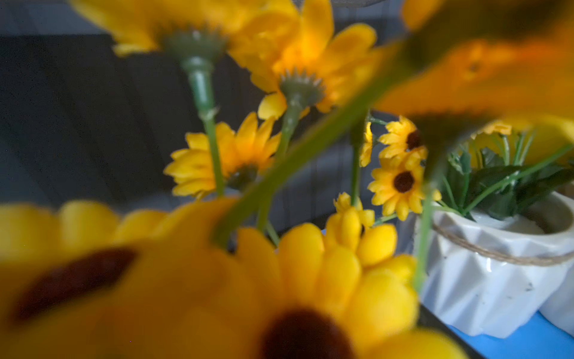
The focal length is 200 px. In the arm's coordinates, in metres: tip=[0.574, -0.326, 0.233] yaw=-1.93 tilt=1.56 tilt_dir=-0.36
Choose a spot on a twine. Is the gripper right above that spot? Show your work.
Twine: at (521, 261)
Where the gripper would land: (287, 292)
Offset right in the image ≈ 0.121 m
Offset up in the image ≈ 0.012 m
Image right, in the arm's axes = (cos(yaw), sin(yaw)) = (cos(-1.93), sin(-1.93)) = (-0.352, -0.936)
Image up, in the arm's axes = (-sin(yaw), cos(yaw)) = (0.936, -0.352)
Move = offset right × image right + offset up × image up = 0.121 × (-0.352, -0.936) + 0.012 × (0.936, -0.352) = (-0.031, -0.117) m
Goal = tip + move = (0.574, -0.326) + (-0.031, -0.117) = (0.543, -0.443) m
Distance to move = √((-0.031)² + (-0.117)²) = 0.121 m
Lined up (within 0.02 m)? 0.121 ≥ 0.02, so no
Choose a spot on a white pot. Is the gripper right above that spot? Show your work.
White pot: at (483, 294)
Where the gripper would land: (287, 292)
Offset right in the image ≈ 0.114 m
Offset up in the image ≈ 0.013 m
Image right, in the arm's axes = (cos(yaw), sin(yaw)) = (cos(-1.93), sin(-1.93)) = (-0.352, -0.936)
Image up, in the arm's axes = (-sin(yaw), cos(yaw)) = (0.936, -0.352)
Move = offset right × image right + offset up × image up = 0.114 × (-0.352, -0.936) + 0.013 × (0.936, -0.352) = (-0.028, -0.111) m
Goal = tip + move = (0.574, -0.326) + (-0.028, -0.111) = (0.546, -0.437) m
Distance to move = √((-0.028)² + (-0.111)²) = 0.114 m
Lined up (within 0.02 m)? 0.114 ≥ 0.02, so no
